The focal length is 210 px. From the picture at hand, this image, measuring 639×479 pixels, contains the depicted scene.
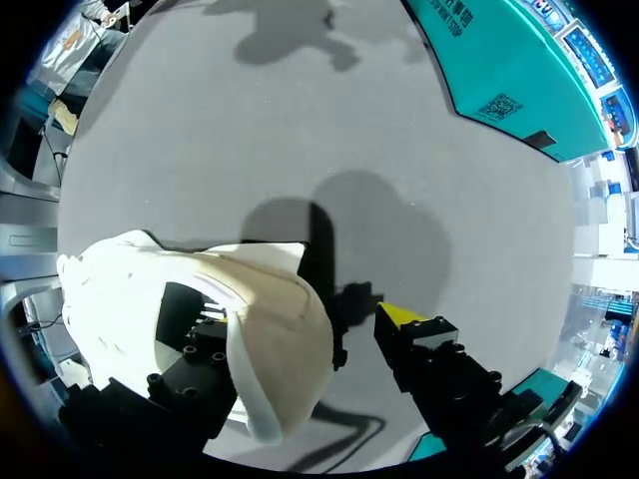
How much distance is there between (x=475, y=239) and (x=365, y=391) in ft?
0.585

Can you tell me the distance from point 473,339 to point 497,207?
5.67 inches

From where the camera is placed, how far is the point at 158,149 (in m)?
0.152

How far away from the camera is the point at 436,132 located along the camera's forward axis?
167 millimetres

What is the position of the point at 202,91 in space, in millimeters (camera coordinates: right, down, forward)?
(-125, -142, 156)

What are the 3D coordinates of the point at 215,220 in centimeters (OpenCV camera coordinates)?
(-8.7, -0.8, 15.4)

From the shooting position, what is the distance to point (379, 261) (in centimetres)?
15.9

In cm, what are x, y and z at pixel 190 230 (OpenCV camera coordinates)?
(-11.2, 0.0, 15.2)

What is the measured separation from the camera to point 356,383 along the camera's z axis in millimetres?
155

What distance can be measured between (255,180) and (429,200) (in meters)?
0.145

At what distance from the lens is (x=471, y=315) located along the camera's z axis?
0.533 ft

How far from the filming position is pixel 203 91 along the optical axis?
0.156 meters

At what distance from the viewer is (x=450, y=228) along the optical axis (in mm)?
164

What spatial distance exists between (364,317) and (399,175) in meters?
0.119

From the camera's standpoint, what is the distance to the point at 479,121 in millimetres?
170

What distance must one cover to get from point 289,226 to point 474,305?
19.4 cm

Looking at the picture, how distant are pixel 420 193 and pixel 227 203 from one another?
0.158 metres

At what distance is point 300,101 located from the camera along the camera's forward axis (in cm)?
16.1
